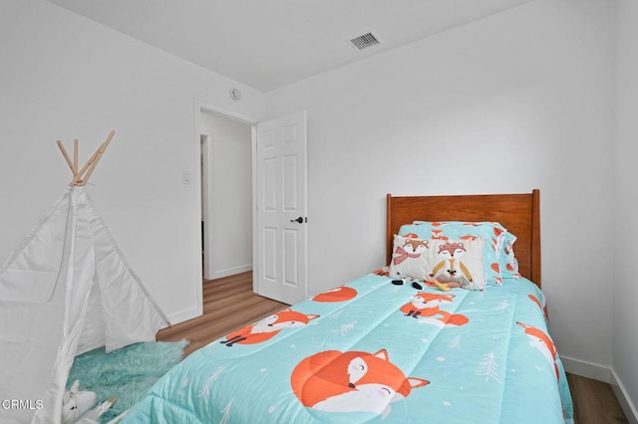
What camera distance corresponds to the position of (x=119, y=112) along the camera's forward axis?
249 centimetres

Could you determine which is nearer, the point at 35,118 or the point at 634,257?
the point at 634,257

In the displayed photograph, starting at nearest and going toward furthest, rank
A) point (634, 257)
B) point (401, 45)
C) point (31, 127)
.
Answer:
point (634, 257), point (31, 127), point (401, 45)

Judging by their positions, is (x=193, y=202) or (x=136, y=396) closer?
(x=136, y=396)

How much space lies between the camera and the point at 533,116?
2.08 m

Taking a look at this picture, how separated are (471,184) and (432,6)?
4.35 feet

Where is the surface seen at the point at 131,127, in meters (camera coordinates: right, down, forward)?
(-1.60, -0.72, 2.57)

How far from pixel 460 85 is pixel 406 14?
26.6 inches

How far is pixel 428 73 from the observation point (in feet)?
8.35

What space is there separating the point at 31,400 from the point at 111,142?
181 centimetres

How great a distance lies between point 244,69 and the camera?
10.3ft

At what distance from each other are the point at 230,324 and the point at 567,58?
10.9ft

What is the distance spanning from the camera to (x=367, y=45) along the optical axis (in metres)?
2.68

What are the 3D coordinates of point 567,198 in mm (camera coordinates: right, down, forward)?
(1643, -89, 1985)

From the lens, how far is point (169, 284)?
2855 mm

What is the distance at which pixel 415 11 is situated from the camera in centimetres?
221

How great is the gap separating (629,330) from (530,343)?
1.02m

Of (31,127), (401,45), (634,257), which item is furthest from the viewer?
(401,45)

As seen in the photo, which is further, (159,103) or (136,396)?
(159,103)

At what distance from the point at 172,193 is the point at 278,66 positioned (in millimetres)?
1654

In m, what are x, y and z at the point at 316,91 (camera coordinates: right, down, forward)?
(-0.03, -1.32, 3.27)

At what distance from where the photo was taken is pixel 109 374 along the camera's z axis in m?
1.93

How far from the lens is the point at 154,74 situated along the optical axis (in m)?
2.71
